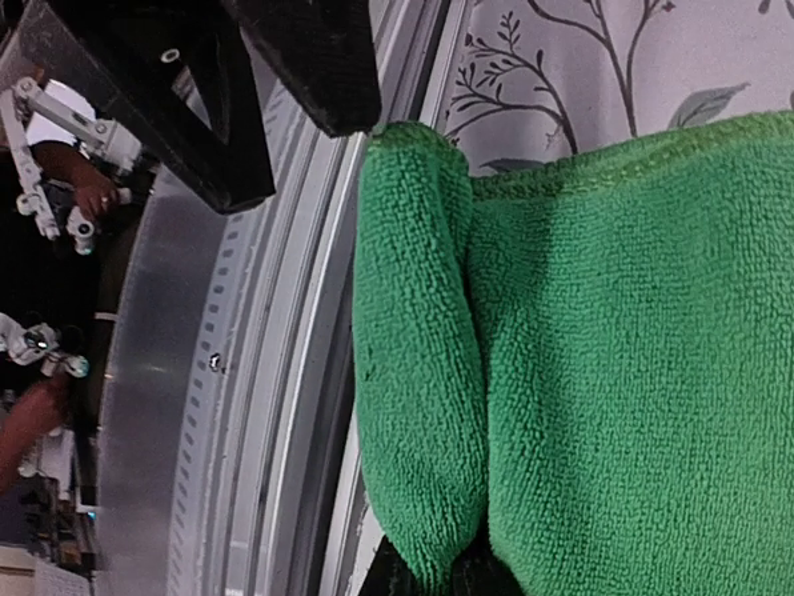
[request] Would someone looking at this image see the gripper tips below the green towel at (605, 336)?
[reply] yes
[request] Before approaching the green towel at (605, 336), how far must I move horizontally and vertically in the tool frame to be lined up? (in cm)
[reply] 3.1 cm to the right, 5.0 cm up
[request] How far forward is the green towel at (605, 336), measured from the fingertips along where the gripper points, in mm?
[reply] 7 mm
